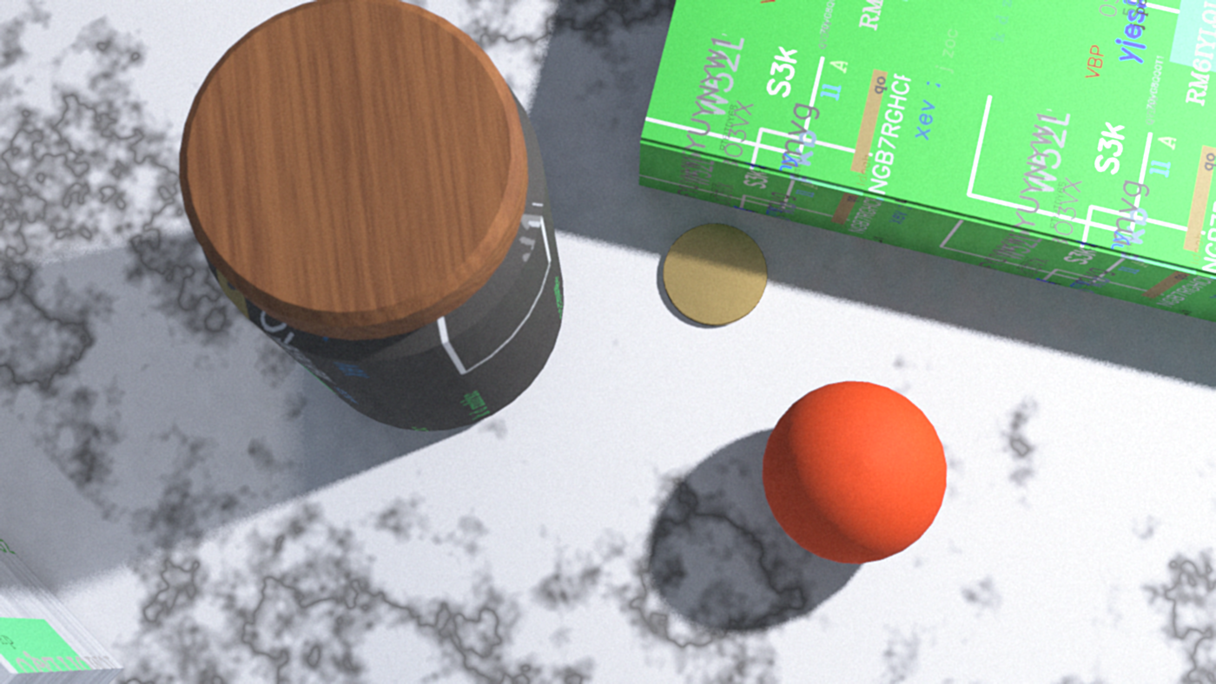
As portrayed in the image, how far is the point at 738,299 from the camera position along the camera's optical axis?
1.203ft

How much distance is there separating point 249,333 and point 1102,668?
0.691 ft

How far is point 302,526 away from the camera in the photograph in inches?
14.16

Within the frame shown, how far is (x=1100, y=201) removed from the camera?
0.338 m

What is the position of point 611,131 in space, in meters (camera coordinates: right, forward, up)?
(0.001, 0.377, 0.051)

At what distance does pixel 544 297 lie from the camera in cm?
31.1

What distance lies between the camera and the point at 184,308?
1.213ft

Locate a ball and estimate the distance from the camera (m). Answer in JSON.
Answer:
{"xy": [855, 472], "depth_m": 0.321}

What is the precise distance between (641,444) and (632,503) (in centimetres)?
1.4

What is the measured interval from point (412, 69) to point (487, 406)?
10.5 cm

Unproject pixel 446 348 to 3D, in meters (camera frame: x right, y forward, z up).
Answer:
(-0.028, 0.275, -0.001)

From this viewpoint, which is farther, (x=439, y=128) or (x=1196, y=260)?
(x=1196, y=260)

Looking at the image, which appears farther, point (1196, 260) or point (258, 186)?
point (1196, 260)

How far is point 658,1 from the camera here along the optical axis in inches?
15.09

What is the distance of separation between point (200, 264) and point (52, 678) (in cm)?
10.5

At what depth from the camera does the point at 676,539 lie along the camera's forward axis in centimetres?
35.8

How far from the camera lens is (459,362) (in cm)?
29.0

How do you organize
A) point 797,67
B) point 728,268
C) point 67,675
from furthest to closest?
1. point 728,268
2. point 797,67
3. point 67,675
